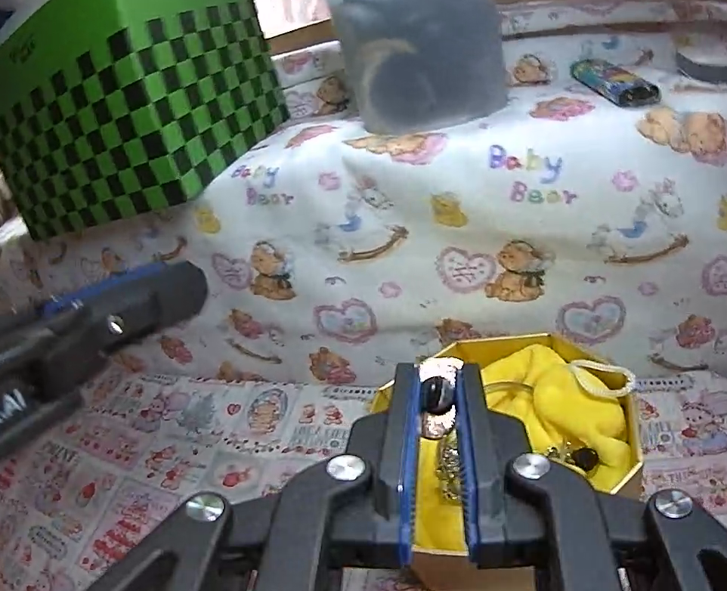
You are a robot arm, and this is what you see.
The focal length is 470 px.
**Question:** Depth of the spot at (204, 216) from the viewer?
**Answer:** 9.5 inches

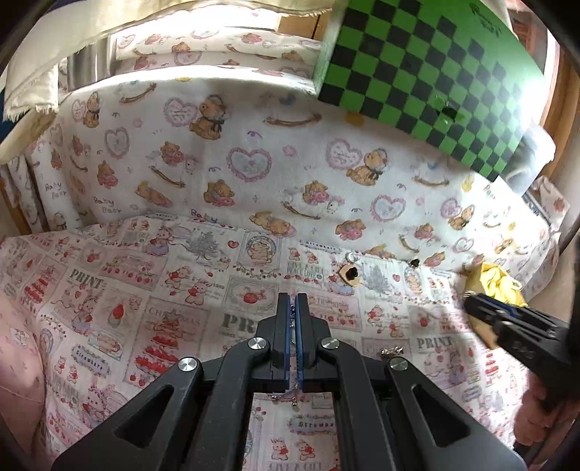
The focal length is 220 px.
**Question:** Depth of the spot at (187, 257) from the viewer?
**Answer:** 7.1 inches

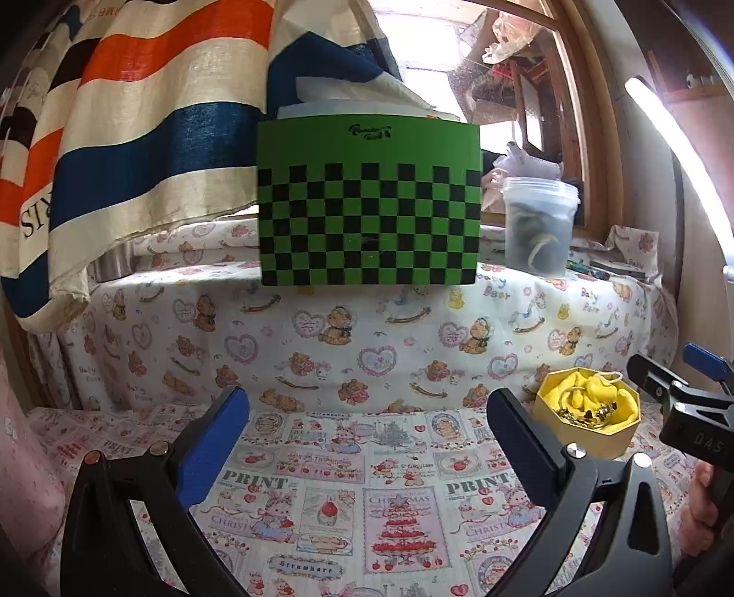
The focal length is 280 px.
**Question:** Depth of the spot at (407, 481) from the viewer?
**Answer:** 7.4 inches

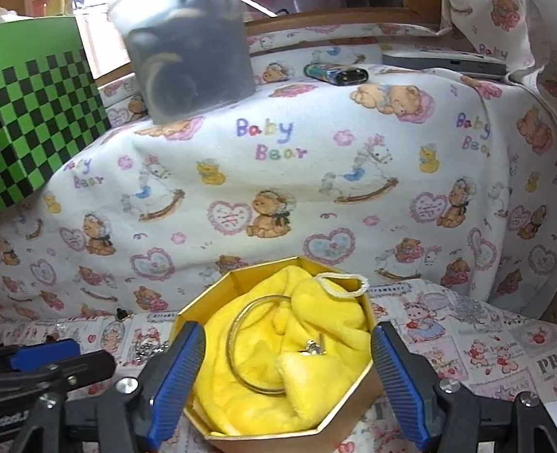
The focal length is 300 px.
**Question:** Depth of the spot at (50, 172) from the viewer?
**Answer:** 6.6 inches

